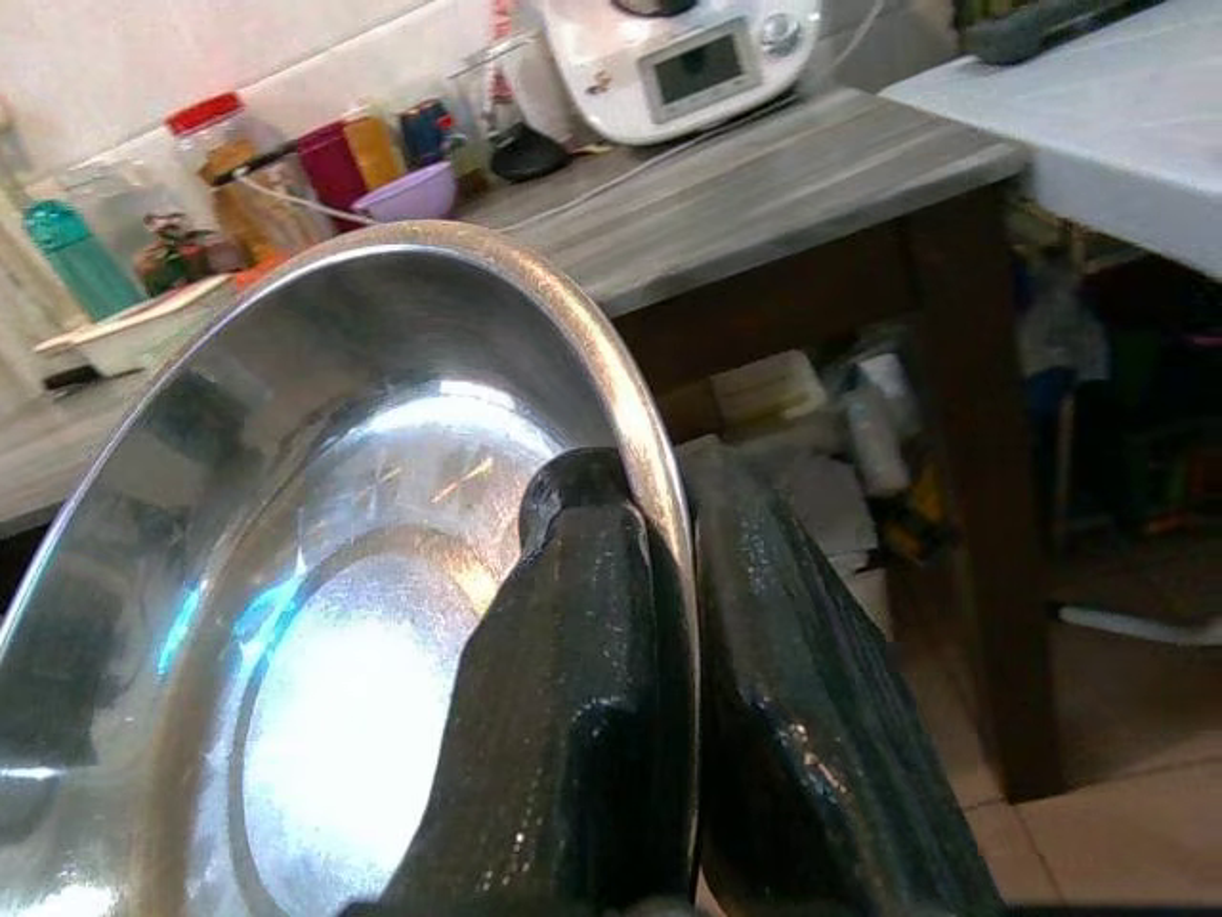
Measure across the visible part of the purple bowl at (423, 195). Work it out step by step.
True size ≈ 11.6 cm
Edge pixels: (366, 215), (454, 185)
Size in the image = √((454 - 366)² + (215 - 185)²) = 93 px
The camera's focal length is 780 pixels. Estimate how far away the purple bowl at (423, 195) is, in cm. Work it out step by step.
Distance from the camera = focal length · true size / size in the image = 780 · 11.6 / 93 = 97.3 cm
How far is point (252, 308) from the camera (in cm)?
15.3
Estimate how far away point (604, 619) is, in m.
0.065
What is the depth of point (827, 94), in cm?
79.3
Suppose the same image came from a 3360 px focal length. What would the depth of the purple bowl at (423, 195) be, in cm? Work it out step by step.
Distance from the camera = focal length · true size / size in the image = 3360 · 11.6 / 93 = 419.1 cm
